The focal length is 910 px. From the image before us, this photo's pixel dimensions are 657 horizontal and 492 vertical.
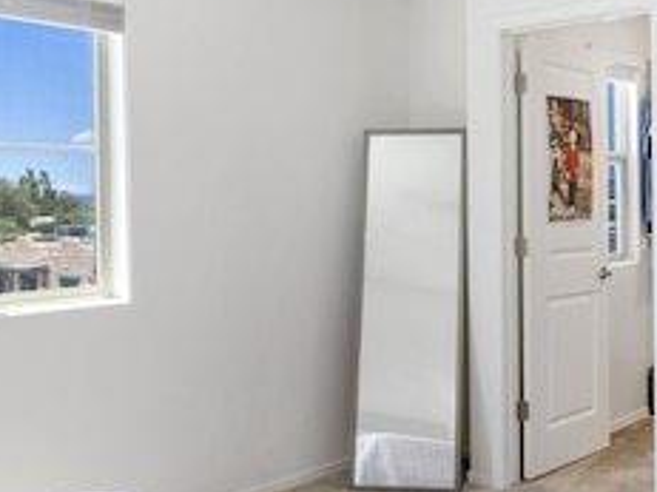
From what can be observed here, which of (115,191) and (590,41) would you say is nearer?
(115,191)

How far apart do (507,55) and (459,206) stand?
2.27 ft

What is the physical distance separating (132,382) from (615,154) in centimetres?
286

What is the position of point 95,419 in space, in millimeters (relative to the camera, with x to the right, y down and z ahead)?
(-831, 631, 3444)

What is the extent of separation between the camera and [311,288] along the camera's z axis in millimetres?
4177

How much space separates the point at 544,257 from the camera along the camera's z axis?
4065mm

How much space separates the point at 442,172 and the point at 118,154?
1.40 metres

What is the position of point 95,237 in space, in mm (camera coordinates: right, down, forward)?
(-866, -33, 3588)

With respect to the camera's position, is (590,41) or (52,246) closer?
(52,246)

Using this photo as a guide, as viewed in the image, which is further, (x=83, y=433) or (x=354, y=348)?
(x=354, y=348)

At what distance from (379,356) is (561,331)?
2.82 feet

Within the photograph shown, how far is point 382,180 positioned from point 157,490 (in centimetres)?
164

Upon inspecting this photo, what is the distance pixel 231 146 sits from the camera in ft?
12.6

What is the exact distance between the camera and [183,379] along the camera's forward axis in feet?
12.1

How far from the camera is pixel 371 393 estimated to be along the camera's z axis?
13.5 feet

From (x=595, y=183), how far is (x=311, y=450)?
1888 mm

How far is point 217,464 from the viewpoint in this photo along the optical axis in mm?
3826

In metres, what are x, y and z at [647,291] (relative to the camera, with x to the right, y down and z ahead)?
(1.82, 0.26, 5.02)

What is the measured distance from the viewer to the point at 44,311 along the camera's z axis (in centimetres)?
332

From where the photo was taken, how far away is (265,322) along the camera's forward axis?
3997 millimetres

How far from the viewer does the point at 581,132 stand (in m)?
4.33
